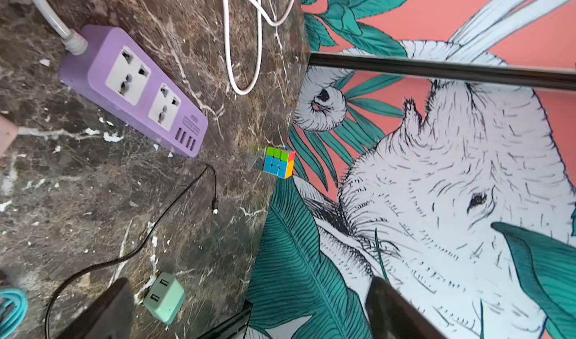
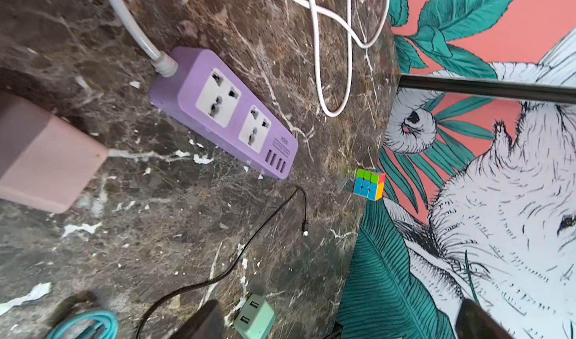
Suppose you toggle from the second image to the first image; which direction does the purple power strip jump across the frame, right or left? left
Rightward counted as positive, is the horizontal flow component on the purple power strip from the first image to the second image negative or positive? positive
